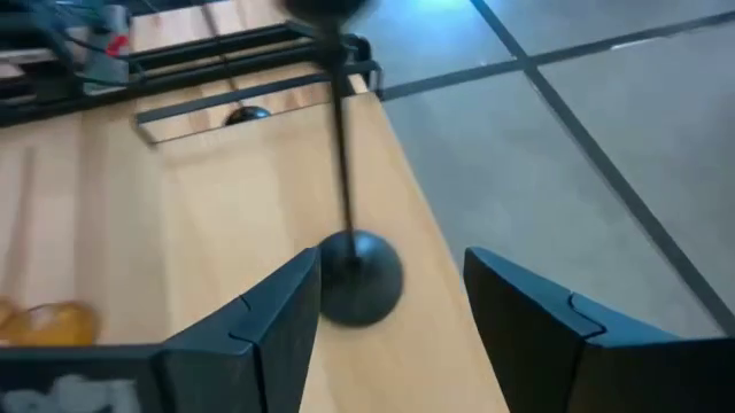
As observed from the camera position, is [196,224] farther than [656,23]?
No

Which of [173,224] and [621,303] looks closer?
[173,224]

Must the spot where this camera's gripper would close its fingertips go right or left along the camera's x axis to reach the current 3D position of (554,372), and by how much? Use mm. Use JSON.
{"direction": "right", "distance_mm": 23}

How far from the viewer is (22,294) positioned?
1.283 ft

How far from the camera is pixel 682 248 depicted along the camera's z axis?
4.445 feet

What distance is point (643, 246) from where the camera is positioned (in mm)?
1356

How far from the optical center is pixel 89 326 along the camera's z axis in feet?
1.21

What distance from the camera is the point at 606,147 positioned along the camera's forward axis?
1.57 metres

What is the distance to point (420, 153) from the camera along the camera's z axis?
5.034 ft

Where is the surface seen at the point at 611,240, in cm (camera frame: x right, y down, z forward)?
(90.3, 13.6, 136.3)

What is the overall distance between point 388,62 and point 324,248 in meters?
1.70

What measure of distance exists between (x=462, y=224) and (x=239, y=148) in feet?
3.85

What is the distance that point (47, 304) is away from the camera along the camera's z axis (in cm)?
35.3

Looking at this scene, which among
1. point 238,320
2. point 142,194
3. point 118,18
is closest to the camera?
point 238,320

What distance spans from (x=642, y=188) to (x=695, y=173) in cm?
26.0

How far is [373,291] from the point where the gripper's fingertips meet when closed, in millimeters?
134

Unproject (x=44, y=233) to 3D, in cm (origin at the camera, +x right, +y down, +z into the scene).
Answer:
(-37.2, 3.5, 42.5)

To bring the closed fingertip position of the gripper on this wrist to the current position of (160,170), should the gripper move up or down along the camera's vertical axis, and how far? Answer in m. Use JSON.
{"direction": "up", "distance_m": 0.045}

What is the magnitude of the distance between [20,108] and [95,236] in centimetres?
23.1

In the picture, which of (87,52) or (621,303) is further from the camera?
(621,303)

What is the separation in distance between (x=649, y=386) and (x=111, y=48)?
673 mm

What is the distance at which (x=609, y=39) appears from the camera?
1921 mm

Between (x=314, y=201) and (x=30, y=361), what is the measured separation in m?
0.25

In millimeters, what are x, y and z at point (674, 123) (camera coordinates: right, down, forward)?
(1378, -359, 1648)

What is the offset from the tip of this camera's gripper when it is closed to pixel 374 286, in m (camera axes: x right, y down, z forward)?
(-0.005, 0.034, 0.129)

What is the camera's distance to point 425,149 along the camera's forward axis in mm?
1545

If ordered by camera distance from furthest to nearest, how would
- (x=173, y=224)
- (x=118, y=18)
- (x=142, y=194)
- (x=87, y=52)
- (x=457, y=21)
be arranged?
(x=457, y=21) > (x=118, y=18) > (x=87, y=52) > (x=142, y=194) > (x=173, y=224)
